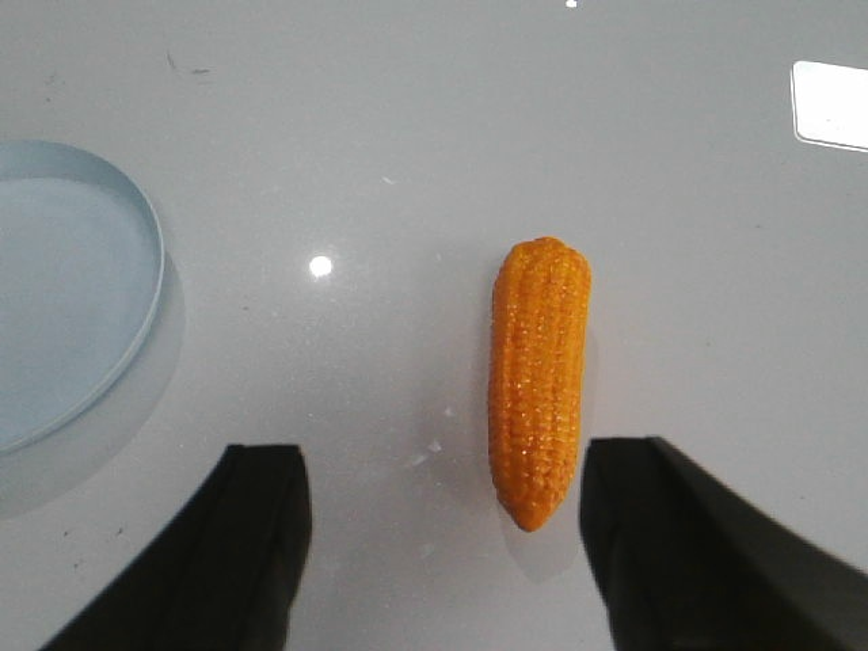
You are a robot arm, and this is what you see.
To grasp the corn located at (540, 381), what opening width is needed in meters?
~0.041 m
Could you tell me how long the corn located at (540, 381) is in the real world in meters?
~0.137 m
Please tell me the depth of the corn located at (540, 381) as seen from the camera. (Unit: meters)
~0.288 m
